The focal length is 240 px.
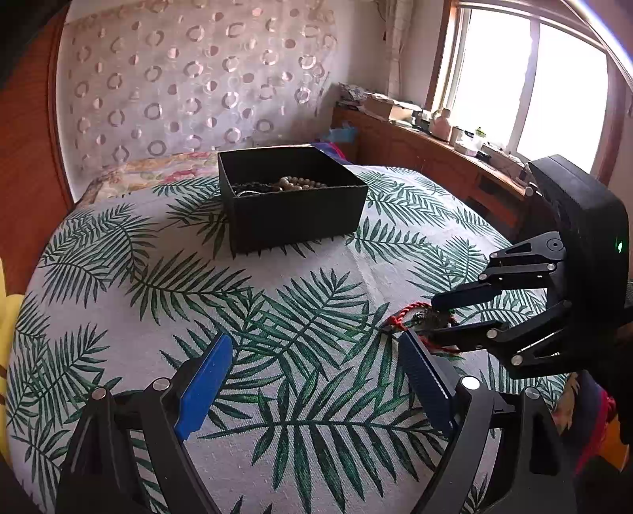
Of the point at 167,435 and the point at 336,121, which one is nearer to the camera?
the point at 167,435

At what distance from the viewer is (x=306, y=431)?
0.375 feet

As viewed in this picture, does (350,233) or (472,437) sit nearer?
(472,437)

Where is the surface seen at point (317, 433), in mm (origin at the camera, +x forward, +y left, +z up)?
(114, -1, -92)

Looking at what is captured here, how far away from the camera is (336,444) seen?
11.0 cm

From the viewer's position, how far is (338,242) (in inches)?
9.53

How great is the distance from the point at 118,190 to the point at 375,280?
1.142 m

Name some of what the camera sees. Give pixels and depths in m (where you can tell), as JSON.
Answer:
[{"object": "bracelet", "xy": [404, 316]}, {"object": "wooden sideboard", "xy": [434, 158], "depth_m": 1.250}, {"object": "pearl string", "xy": [299, 183]}, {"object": "black open box", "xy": [296, 217], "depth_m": 0.208}]

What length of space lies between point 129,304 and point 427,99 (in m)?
2.207

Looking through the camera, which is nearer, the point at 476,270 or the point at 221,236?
the point at 221,236

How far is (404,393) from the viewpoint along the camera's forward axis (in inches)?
5.38

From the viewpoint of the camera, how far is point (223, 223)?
0.787ft

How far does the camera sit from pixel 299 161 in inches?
11.56

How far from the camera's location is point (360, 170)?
41.0 cm

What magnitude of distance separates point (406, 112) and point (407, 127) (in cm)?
16.3

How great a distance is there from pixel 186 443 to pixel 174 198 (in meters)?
0.281

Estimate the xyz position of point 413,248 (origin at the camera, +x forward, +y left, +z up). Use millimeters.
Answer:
(254, -108, 22)

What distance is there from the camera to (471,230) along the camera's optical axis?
31.9 cm
